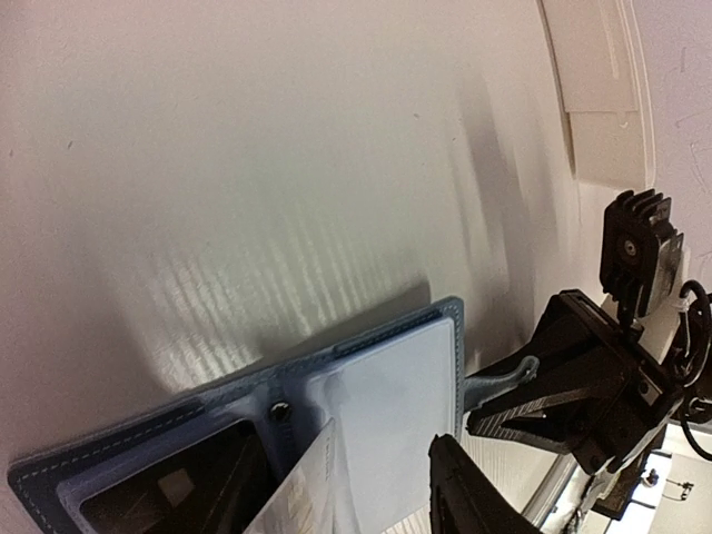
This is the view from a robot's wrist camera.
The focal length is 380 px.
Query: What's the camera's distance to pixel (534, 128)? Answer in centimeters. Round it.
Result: ~21 cm
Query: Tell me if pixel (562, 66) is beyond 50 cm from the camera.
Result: nope
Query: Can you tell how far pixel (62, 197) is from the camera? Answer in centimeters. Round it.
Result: ~7 cm
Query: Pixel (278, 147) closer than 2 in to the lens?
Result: nope
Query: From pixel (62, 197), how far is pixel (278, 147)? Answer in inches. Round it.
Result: ~2 in
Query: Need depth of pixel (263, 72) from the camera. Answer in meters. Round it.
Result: ~0.09 m
